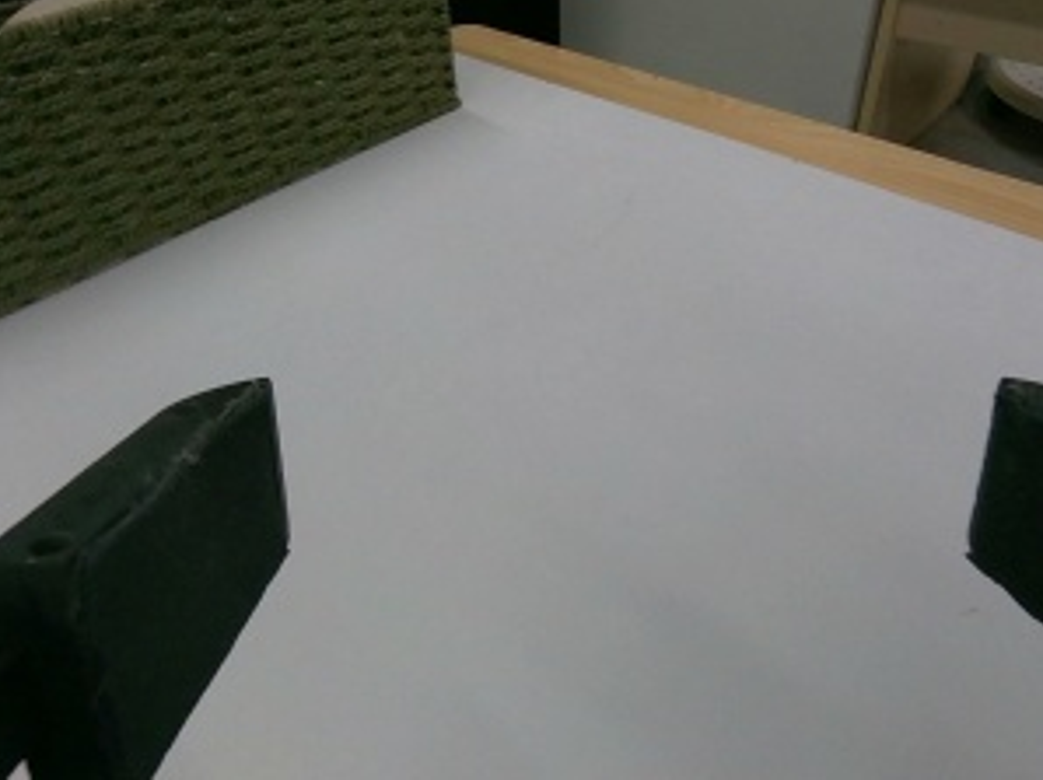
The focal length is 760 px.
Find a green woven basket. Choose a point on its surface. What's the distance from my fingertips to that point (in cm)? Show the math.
Where the fingertips would meet: at (618, 404), depth ≈ 11.2 cm
Green woven basket: at (33, 145), depth ≈ 35.1 cm
Forward = object depth − fingertip depth = 35.1 − 11.2 = 23.9 cm
Right of the fingertips ≈ -25.3 cm
Down from the fingertips ≈ -10.6 cm
Straight-line distance = √(forward² + right² + down²) = √(23.9² + (-25.3)² + (-10.6)²) = 36.4 cm
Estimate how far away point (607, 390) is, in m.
0.312
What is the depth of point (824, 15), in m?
1.392
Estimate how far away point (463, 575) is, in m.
0.251
